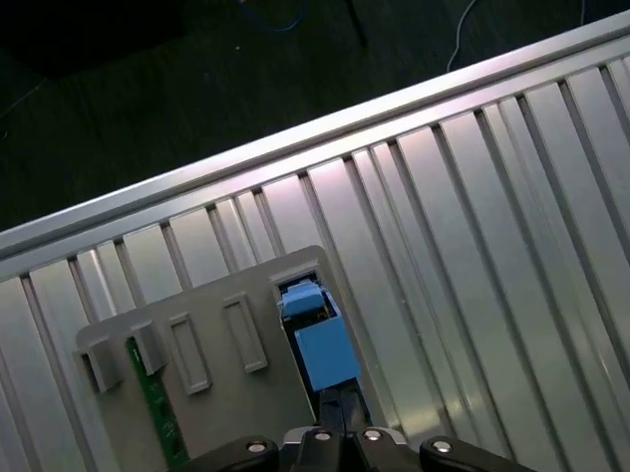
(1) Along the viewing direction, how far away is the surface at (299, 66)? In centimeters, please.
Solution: 116.7 cm
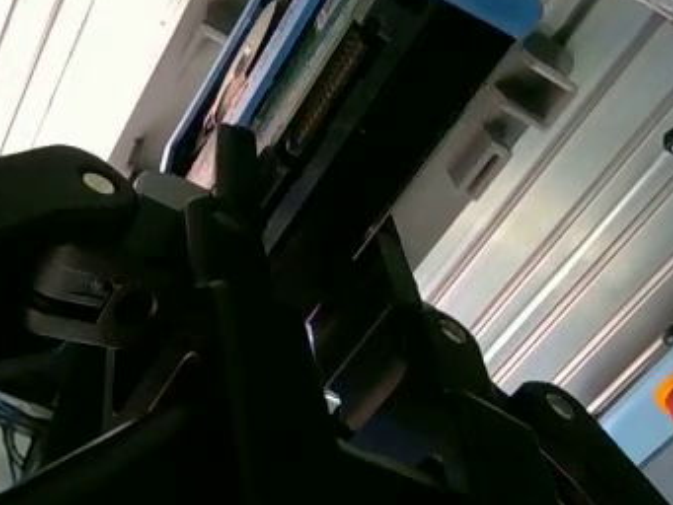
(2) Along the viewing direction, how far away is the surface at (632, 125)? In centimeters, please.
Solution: 49.0 cm
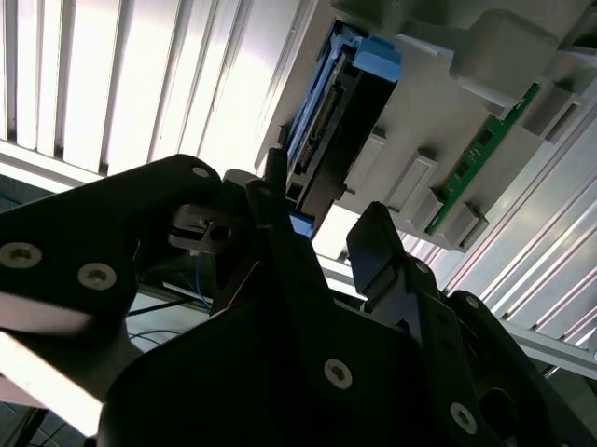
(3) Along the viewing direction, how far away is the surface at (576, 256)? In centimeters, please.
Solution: 35.5 cm
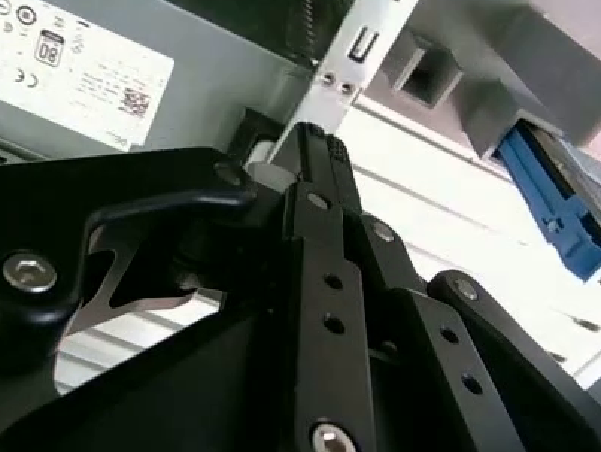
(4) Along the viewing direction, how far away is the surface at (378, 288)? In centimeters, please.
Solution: 11.0 cm
